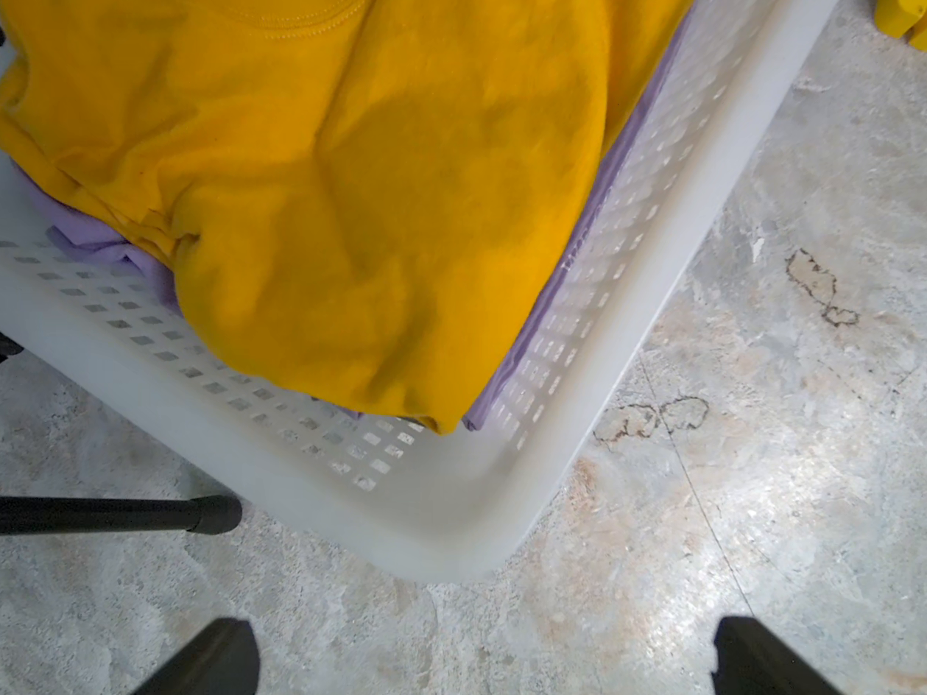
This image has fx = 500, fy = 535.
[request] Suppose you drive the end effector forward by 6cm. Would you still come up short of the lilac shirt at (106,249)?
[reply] yes
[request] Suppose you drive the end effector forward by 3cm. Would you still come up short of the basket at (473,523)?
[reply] yes
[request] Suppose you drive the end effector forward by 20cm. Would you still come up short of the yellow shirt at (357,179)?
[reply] no
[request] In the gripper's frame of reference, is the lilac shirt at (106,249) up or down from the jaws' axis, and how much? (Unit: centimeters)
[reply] up 3.6cm
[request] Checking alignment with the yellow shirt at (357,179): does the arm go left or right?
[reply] left
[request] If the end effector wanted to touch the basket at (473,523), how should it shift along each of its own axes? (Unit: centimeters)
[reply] left 0.4cm, then down 2.4cm, then forward 5.2cm
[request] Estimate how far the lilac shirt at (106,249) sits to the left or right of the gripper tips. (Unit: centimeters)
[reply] left 14.7cm
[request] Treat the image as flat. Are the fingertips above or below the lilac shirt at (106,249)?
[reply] below
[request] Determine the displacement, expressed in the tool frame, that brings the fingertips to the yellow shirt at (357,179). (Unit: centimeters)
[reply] left 4.7cm, then up 6.0cm, then forward 12.9cm
